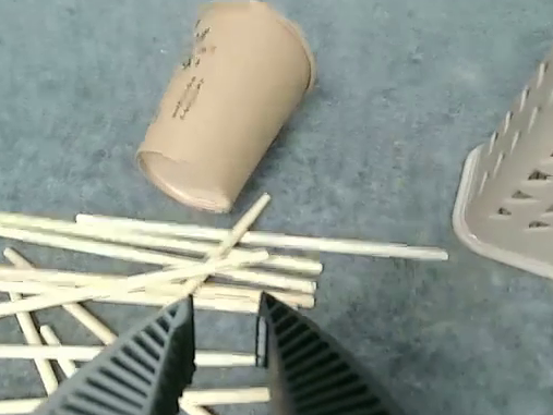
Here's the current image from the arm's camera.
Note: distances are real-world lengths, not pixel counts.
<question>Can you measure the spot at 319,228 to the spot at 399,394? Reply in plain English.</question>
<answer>Around 0.086 m, point to point.</answer>
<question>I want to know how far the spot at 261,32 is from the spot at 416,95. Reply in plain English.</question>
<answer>It comes to 0.111 m.</answer>
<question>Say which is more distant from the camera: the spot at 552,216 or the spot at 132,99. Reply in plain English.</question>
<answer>The spot at 132,99, I'd say.</answer>
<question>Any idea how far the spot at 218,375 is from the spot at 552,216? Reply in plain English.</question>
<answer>It's about 0.154 m.</answer>
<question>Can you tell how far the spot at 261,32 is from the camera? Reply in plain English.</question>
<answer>About 0.230 m.</answer>
